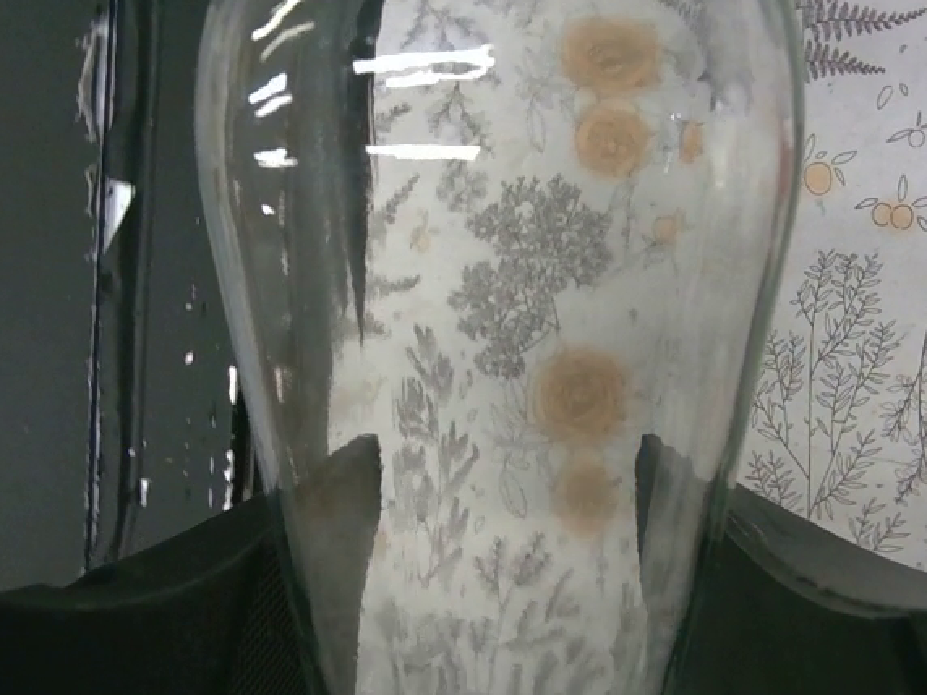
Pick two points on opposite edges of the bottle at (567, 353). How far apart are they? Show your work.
Physical size ≈ 21.6 cm
Edge pixels: (237, 353), (759, 353)
Apparent size = 759 − 237 = 522 px
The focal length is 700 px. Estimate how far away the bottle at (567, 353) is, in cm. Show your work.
Depth = focal length × physical size / apparent size = 700 × 21.6 / 522 = 29.0 cm
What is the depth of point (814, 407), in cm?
28.3
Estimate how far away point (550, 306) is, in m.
0.284
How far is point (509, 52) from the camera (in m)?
0.278
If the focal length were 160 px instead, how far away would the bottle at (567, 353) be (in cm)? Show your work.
Depth = focal length × physical size / apparent size = 160 × 21.6 / 522 = 6.6 cm
